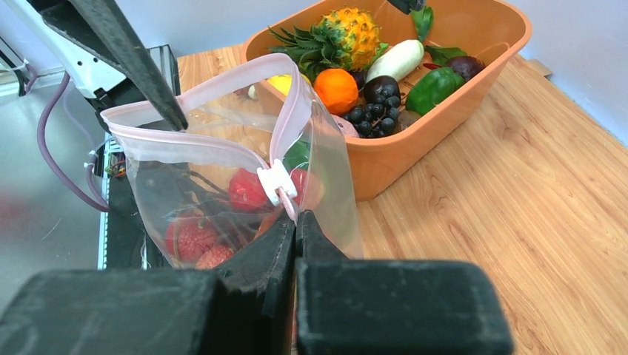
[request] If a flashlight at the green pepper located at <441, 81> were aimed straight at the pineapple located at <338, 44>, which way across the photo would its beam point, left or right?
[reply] left
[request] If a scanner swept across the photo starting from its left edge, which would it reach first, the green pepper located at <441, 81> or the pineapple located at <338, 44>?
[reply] the pineapple
